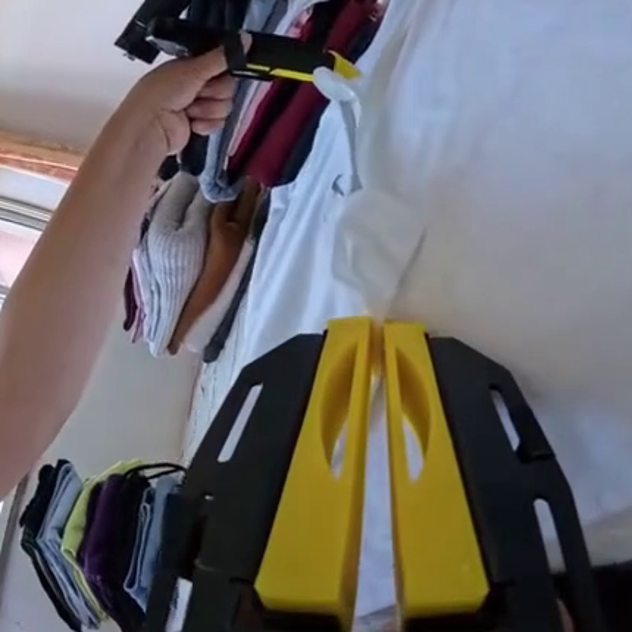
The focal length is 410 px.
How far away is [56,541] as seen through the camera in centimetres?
73.7

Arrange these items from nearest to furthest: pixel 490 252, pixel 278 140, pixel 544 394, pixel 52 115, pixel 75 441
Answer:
1. pixel 544 394
2. pixel 490 252
3. pixel 278 140
4. pixel 75 441
5. pixel 52 115

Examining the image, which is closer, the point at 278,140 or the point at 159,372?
the point at 278,140

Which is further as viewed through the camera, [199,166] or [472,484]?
[199,166]

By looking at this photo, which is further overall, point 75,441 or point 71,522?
point 75,441

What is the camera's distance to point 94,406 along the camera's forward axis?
1475 mm

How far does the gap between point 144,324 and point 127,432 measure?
0.738m

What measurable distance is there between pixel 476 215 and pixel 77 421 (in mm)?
1633

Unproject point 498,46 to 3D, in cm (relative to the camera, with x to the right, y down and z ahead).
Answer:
(9.1, -14.9, 18.4)

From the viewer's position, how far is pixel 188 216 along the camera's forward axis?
2.703 ft

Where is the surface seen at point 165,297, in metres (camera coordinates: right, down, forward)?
(-0.325, -0.045, 0.869)

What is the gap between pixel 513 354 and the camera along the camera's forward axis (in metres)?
0.129

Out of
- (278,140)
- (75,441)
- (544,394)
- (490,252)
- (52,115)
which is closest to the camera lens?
(544,394)

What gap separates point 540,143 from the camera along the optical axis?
13.7 centimetres

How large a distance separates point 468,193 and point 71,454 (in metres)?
1.602

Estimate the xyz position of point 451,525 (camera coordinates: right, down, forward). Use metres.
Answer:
(0.023, 0.036, 0.063)

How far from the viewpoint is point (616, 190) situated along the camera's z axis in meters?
0.104

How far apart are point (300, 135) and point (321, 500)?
0.634 meters

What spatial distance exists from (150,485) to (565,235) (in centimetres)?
97.8

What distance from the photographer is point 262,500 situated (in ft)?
0.234

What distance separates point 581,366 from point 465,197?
0.318ft

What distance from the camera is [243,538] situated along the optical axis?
6.5cm

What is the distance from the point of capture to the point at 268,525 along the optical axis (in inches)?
2.65
